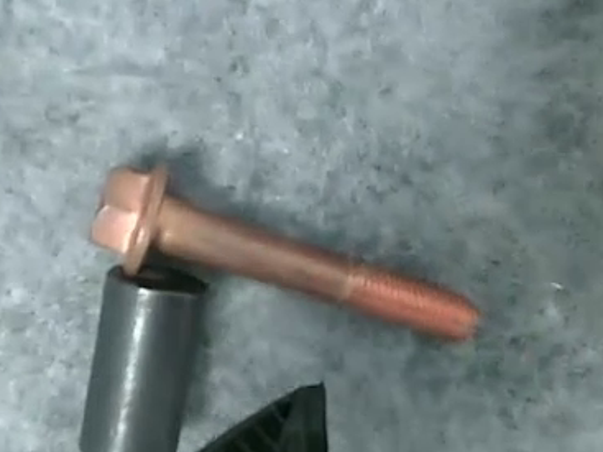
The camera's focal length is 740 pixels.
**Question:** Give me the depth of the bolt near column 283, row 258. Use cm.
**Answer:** roughly 13.7 cm

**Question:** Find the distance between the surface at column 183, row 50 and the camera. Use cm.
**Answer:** roughly 13.9 cm

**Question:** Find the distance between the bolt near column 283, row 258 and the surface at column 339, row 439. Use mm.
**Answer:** roughly 45 mm

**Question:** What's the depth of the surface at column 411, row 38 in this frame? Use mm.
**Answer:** roughly 144 mm

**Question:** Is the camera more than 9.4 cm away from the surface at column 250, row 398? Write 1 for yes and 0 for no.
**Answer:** 1

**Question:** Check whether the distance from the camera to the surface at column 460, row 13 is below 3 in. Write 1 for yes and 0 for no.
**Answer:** 0

